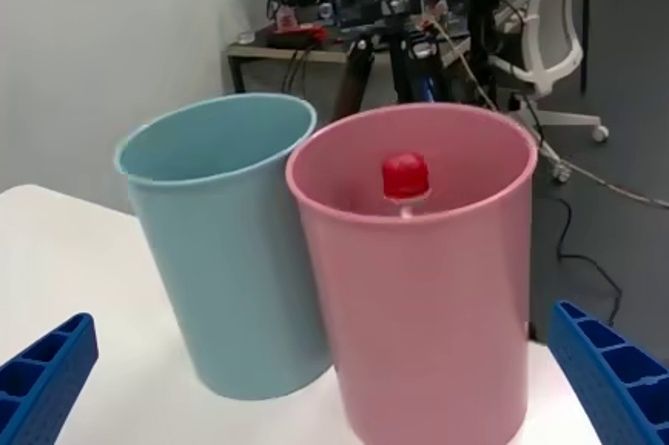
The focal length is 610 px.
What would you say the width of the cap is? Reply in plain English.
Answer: Side to side, the width of the cap is about 3.0 centimeters.
